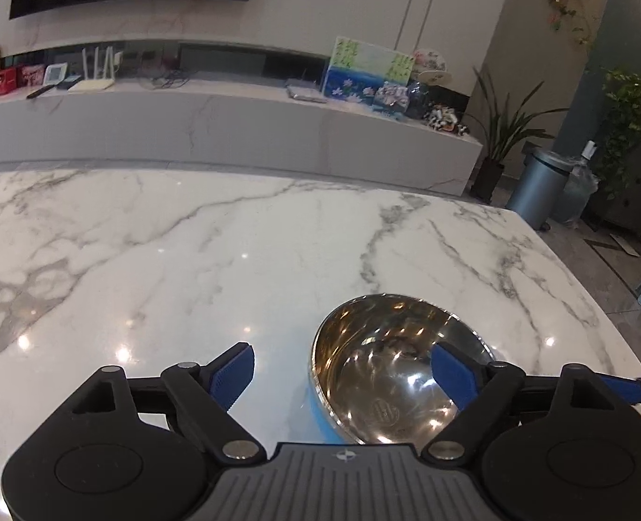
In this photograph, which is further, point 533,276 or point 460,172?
point 460,172

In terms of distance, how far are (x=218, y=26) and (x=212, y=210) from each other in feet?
4.21

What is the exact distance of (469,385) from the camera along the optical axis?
10.1cm

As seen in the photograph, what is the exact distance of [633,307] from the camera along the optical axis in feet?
4.22

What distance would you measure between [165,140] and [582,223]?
2.61m

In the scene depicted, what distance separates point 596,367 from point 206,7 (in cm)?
168.9

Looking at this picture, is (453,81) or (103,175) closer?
(103,175)

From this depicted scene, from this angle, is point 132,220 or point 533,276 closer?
point 132,220

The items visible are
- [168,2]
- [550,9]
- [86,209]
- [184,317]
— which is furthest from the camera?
[550,9]

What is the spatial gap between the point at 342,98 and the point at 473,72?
2.378 feet

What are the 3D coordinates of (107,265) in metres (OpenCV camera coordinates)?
(-0.211, 0.004, 0.300)

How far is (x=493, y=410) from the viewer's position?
0.07 meters

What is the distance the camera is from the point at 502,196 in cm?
183.7

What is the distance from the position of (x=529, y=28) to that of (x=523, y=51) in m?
0.15

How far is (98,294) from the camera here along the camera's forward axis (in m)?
0.27

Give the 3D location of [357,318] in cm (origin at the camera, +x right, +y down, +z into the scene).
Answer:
(2.4, 3.8, 22.7)

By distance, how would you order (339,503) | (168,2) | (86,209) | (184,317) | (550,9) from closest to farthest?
1. (339,503)
2. (184,317)
3. (86,209)
4. (168,2)
5. (550,9)

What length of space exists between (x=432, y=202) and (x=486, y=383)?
51.1 cm

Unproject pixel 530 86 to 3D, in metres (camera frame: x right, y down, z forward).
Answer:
(1.185, -1.009, 1.563)

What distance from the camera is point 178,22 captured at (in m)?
1.16

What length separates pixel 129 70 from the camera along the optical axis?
123.1 cm

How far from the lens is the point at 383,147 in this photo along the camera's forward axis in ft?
4.75

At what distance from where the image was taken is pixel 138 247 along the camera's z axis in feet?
1.08
